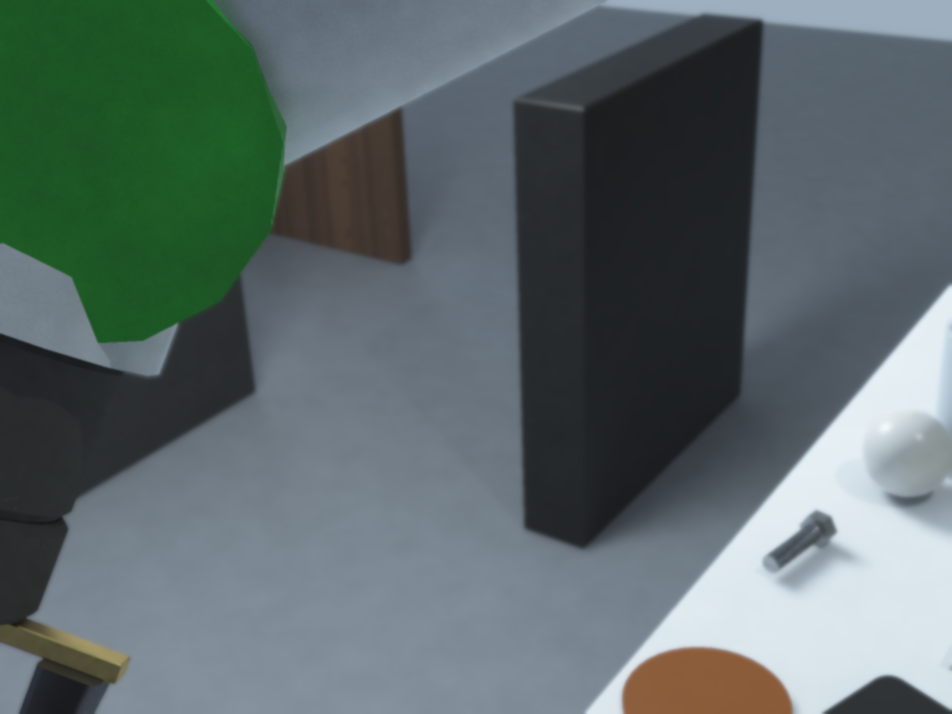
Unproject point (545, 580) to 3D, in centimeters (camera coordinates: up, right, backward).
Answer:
(-34.5, 10.8, -200.4)

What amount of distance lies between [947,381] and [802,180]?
285.3 centimetres

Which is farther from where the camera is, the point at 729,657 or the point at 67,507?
the point at 729,657

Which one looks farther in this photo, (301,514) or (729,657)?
(301,514)

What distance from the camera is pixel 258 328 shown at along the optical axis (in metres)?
2.860

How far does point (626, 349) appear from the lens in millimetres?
2026

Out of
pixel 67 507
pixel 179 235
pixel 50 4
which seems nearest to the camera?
pixel 50 4

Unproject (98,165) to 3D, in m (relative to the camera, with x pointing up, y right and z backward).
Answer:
(0.046, -0.091, -0.312)

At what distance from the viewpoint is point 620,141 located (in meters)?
1.851

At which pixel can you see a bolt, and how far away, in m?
(801, 540), 0.777 m

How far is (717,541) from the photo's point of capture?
207.8 centimetres

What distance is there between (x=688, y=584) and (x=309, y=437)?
31.41 inches

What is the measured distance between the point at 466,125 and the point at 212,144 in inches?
154.40

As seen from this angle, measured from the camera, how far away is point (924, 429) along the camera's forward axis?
81.1 cm

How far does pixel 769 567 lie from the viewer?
30.14 inches

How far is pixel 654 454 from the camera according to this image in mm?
2214

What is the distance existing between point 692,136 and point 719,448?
1.948 feet

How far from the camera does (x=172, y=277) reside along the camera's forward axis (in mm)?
326
